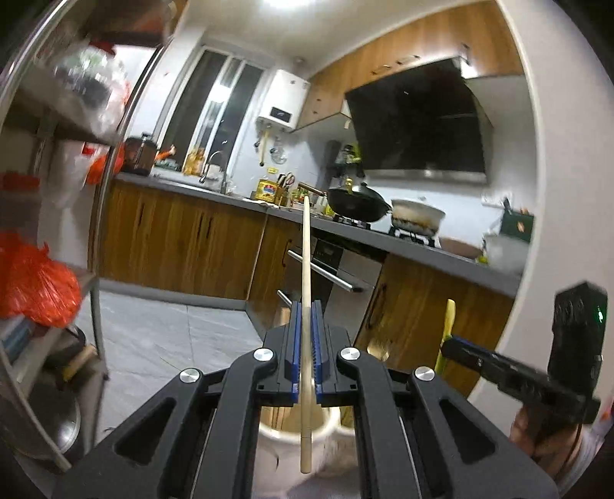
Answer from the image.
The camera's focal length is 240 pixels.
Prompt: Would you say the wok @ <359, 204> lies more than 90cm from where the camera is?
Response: Yep

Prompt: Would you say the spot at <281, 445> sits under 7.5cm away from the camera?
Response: Nope

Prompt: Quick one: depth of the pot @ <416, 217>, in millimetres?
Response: The pot @ <416, 217> sits about 852mm away.

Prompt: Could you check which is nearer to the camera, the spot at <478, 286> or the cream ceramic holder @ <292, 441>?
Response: Closer: the cream ceramic holder @ <292, 441>

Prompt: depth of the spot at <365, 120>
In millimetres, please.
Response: 1311mm or so.

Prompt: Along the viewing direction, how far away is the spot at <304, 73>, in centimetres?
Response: 193.9cm, roughly.

